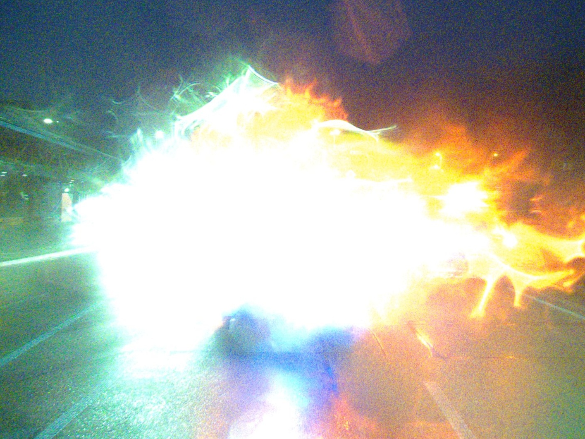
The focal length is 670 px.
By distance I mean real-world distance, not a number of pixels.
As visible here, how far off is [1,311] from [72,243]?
55.3 ft

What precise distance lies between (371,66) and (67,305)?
43.7 metres

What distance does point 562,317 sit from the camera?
9.47 meters

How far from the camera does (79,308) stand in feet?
33.3

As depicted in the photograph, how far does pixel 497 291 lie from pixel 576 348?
4458 mm

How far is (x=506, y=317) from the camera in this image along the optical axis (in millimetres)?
9399

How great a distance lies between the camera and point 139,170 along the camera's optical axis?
65.0 meters

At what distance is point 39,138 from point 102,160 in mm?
15210

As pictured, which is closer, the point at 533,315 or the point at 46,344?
the point at 46,344

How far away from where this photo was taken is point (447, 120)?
4997 centimetres

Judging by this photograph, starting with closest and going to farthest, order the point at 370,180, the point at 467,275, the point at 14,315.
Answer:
the point at 14,315
the point at 467,275
the point at 370,180

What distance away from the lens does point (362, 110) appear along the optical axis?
51754 mm

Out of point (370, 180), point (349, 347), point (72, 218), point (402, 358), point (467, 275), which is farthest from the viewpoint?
point (370, 180)

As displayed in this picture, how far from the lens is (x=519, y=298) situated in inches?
452

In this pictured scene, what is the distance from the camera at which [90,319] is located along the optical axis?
905cm

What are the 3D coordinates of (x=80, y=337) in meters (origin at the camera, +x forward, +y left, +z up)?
(7.97, 2.48, -1.32)

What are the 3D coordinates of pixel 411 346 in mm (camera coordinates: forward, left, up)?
(7335, -1312, -1337)

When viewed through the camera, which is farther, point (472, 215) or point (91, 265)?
point (91, 265)

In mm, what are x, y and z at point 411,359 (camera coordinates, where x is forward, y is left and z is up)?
(6894, -1234, -1377)

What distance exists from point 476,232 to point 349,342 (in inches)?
199

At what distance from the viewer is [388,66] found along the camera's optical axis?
51.0 m

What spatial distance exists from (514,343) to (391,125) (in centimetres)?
4521

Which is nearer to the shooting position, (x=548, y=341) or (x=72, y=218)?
(x=548, y=341)
